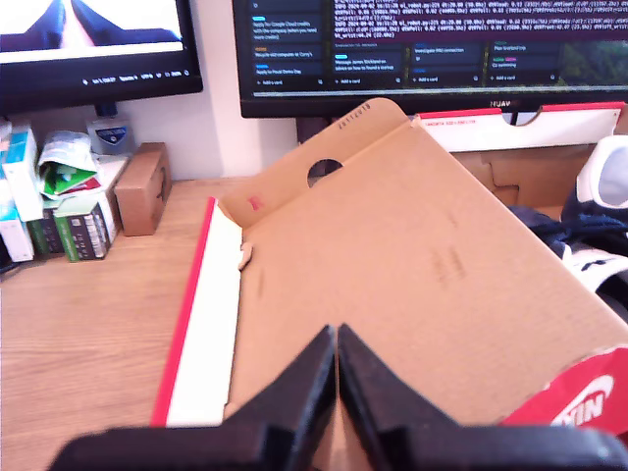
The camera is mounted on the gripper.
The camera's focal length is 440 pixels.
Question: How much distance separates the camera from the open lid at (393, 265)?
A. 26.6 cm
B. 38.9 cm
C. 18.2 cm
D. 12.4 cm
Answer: A.

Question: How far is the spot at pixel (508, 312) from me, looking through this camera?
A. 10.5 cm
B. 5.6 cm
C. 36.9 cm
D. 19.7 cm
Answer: D.

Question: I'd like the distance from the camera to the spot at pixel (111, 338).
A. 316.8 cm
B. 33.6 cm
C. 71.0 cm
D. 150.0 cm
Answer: B.

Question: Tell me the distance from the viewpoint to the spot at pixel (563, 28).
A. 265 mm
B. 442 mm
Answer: B.

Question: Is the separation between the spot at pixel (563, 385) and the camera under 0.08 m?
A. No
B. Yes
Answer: A.

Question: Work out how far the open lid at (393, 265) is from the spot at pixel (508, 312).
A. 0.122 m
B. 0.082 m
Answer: B.

